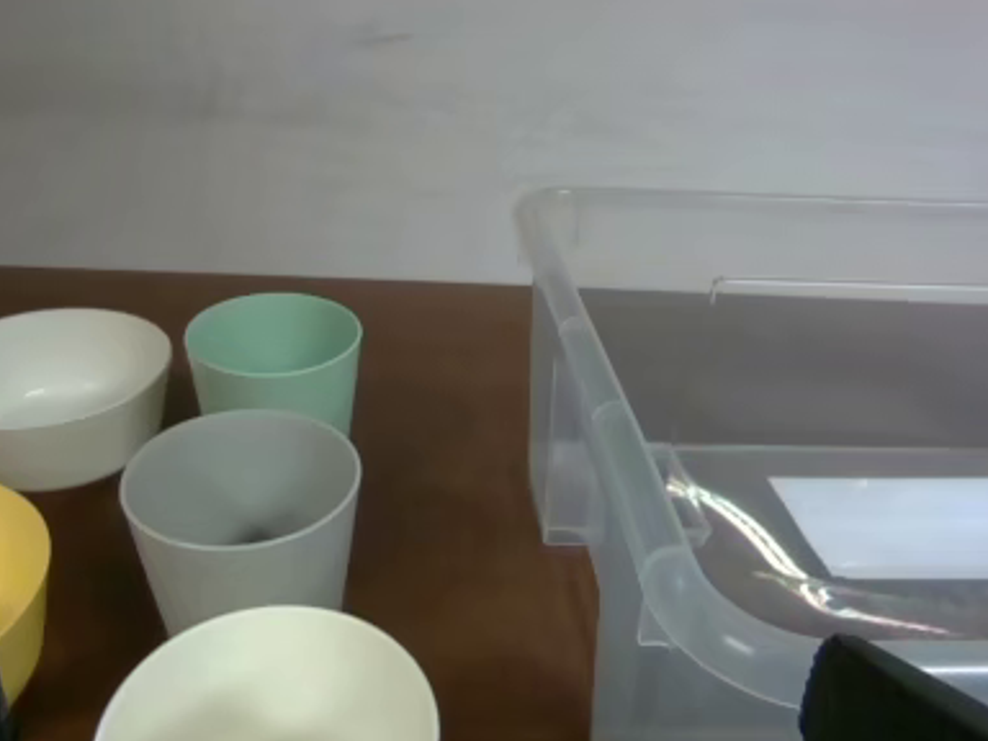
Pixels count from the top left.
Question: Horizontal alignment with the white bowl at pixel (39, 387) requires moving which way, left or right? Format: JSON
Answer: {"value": "left"}

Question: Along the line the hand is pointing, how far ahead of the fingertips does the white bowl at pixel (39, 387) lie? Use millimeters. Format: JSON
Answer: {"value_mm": 335}

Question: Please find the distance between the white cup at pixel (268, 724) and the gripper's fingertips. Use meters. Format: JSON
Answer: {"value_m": 0.154}

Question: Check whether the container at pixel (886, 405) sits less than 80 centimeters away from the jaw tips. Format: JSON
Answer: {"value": true}

